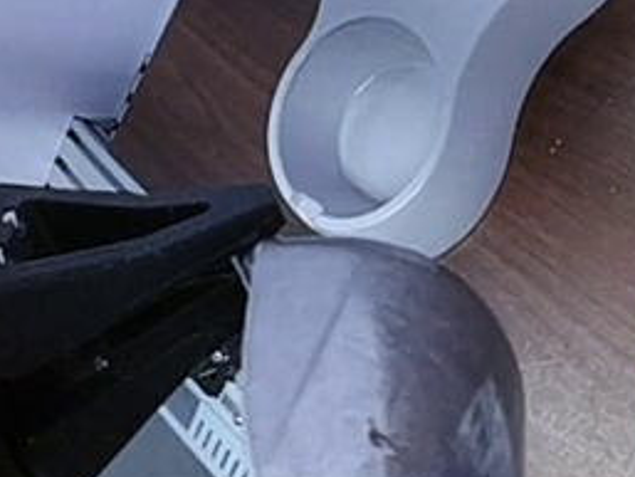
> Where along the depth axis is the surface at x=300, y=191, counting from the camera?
51.7 centimeters
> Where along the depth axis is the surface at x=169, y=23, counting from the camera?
70.8 centimeters
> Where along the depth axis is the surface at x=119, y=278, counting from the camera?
17.1 centimeters
